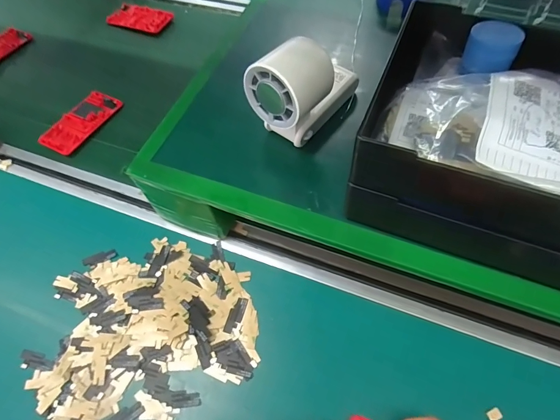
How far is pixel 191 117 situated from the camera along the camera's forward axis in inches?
15.70

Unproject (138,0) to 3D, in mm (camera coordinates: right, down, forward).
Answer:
(-285, -422, 721)

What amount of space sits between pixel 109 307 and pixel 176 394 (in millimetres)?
123

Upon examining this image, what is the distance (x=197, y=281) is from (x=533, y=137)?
34.1cm

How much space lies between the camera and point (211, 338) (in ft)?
1.246

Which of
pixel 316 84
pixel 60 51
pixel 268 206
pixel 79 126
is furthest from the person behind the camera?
pixel 60 51

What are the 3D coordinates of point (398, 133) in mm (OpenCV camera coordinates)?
(92, -60, 281)

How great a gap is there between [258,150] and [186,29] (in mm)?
437

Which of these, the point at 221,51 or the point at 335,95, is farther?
the point at 221,51

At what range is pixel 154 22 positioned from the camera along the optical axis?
65.8 centimetres

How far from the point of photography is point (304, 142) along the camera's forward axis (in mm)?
361

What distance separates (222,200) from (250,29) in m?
0.256

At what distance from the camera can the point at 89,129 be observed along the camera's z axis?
0.533 meters

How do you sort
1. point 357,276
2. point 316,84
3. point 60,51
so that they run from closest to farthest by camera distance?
point 316,84 < point 357,276 < point 60,51

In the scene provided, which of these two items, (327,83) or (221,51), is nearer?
(327,83)

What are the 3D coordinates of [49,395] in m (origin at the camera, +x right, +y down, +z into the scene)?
(-0.234, 0.188, 0.364)

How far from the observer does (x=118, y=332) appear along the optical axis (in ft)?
1.268

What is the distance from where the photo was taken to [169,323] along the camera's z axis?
384 mm

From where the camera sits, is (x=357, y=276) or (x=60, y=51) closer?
(x=357, y=276)

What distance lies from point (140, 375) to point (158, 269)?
113 millimetres

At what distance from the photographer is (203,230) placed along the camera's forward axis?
437 millimetres

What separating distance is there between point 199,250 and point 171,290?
56mm

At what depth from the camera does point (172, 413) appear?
351 mm
